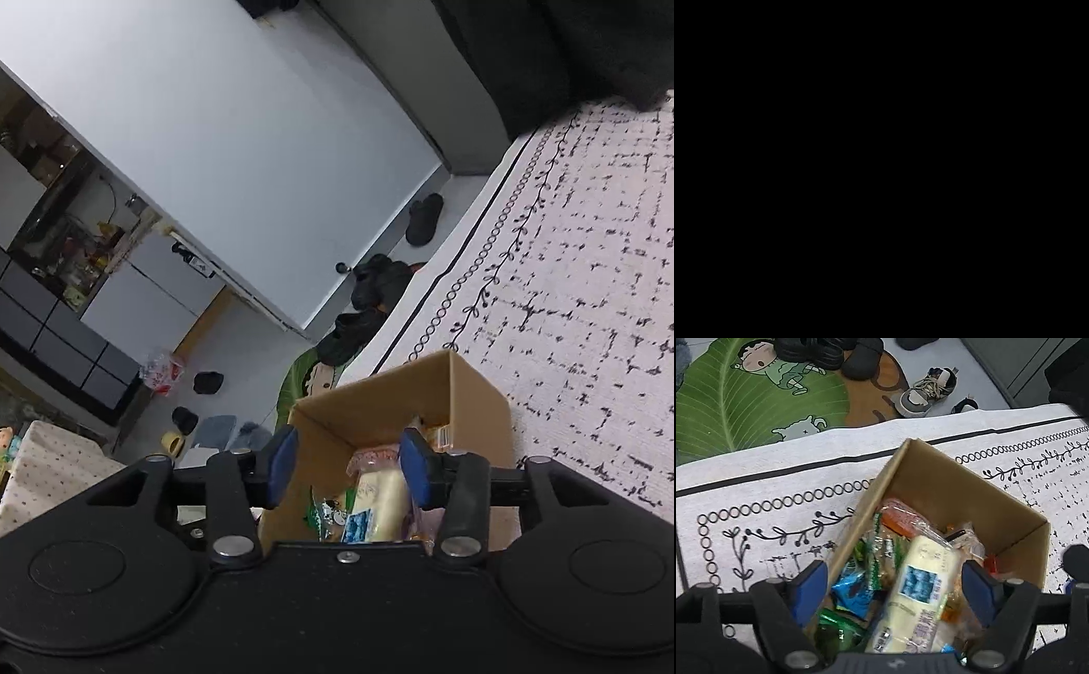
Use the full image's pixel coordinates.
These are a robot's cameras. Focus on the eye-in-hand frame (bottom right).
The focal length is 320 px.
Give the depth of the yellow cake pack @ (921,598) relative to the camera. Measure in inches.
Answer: 8.9 in
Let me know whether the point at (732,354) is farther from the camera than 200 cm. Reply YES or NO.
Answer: NO
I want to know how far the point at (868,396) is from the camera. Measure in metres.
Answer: 0.990 m
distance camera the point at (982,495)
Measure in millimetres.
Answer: 265 mm
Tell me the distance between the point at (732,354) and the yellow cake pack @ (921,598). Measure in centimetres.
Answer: 102.7 cm
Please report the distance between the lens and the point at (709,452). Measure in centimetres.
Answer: 72.9 cm
